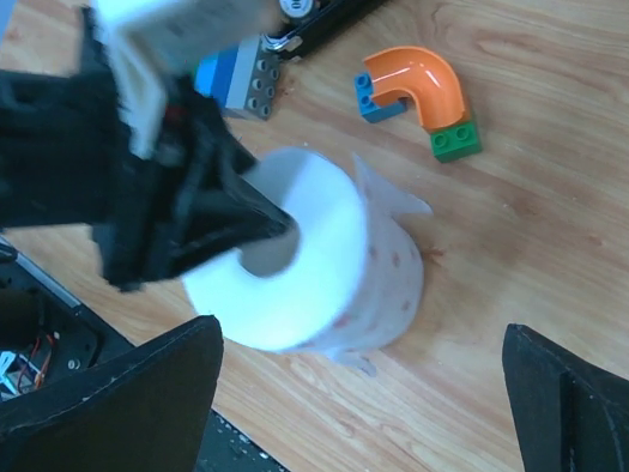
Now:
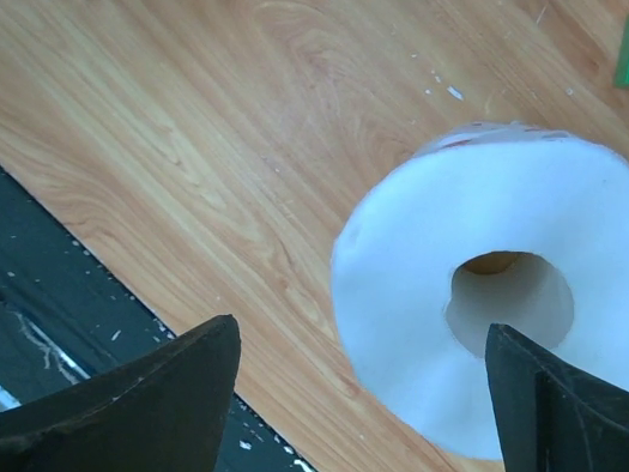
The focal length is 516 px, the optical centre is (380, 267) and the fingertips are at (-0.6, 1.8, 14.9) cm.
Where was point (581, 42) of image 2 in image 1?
[413, 148]
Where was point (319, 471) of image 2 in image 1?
out of view
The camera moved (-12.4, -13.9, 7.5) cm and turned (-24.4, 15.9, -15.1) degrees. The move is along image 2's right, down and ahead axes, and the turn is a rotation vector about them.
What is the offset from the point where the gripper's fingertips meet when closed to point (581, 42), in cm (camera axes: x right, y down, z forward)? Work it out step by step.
Same point in image 1: (413, 148)
Lens distortion: small
Corrected for the turn = (413, 148) rotated by (24.4, -15.9, 15.1) degrees = (330, -134)
Parallax in x = 330 - 581 = -251 px
Pixels from centre = 330 - 380 = -50 px
Depth = (focal length * move right - pixels from centre * move ahead) / parallax = (516 * (-12.4) - (-50) * 7.5) / (-251) = (-6398.4 - (-375)) / (-251) = -6023.4 / (-251) = 24.0 cm
Right of the camera = (x - centre x) * depth / focal length = (581 - 380) * 24.0 / 516 = 9.3 cm
Down from the camera = (y - centre y) * depth / focal length = (42 - 267) * 24.0 / 516 = -10.5 cm
Offset = (right, down, depth) - fingertips = (9.3, -10.5, 24.0) - (-0.6, 1.8, 14.9) = (9.9, -12.3, 9.1) cm
Would closing now pinch that exact spot? no
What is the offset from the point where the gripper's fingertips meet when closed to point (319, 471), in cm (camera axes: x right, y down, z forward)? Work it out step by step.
Same point in image 1: out of view, so can't triangulate
Depth by eye ~ 32.0 cm
Right of the camera = (x - centre x) * depth / focal length = (319 - 380) * 32.0 / 516 = -3.8 cm
Down from the camera = (y - centre y) * depth / focal length = (471 - 267) * 32.0 / 516 = 12.7 cm
Offset = (right, down, depth) - fingertips = (-3.8, 12.7, 32.0) - (-0.6, 1.8, 14.9) = (-3.2, 10.9, 17.1) cm
Would closing now pinch that exact spot? no
